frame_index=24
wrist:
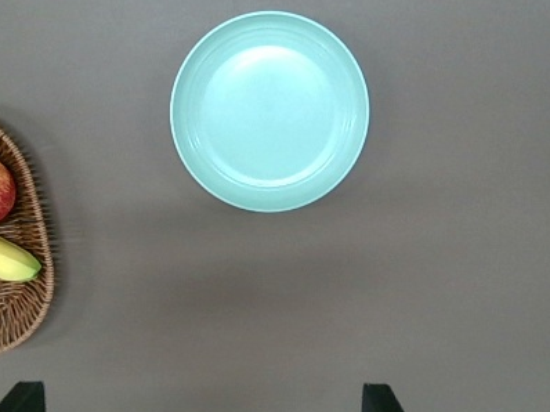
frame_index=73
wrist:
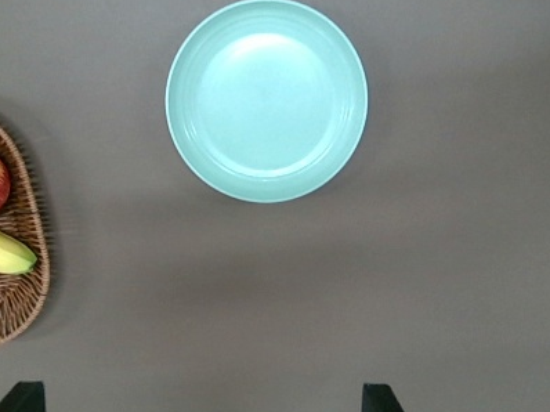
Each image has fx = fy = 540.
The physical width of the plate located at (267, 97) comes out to 7.8 inches.
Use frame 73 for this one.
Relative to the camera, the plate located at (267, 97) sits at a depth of 21.3 inches.
